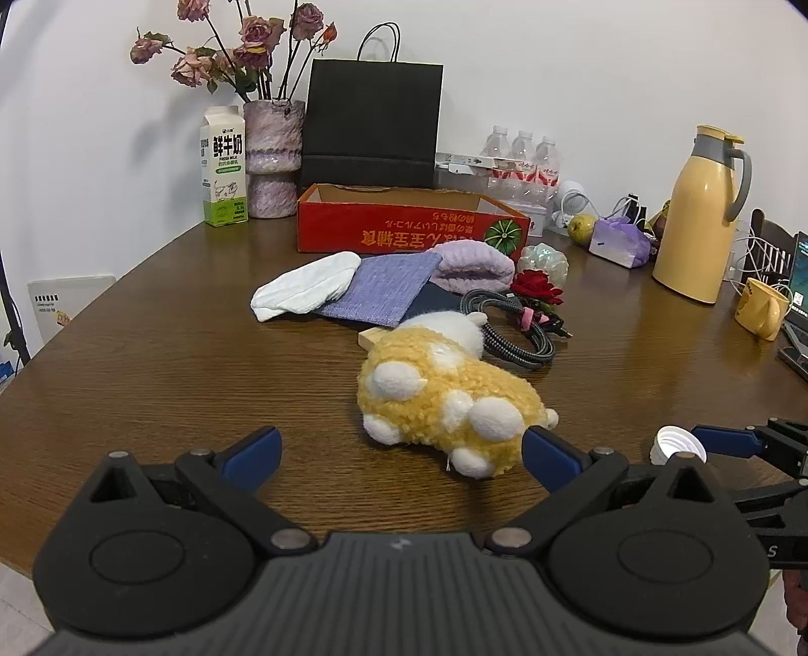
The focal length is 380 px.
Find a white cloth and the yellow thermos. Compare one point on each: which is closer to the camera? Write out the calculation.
White cloth: at (303, 292), depth: about 32.7 cm
Yellow thermos: at (702, 217), depth: about 45.6 cm
Depths: 32.7 < 45.6
Closer: white cloth
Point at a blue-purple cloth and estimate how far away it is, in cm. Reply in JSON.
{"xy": [385, 292], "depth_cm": 32.1}
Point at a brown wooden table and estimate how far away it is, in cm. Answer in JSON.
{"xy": [176, 364], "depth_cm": 25.5}
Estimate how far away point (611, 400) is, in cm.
25.9
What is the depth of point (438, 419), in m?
0.18
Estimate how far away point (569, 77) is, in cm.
68.5
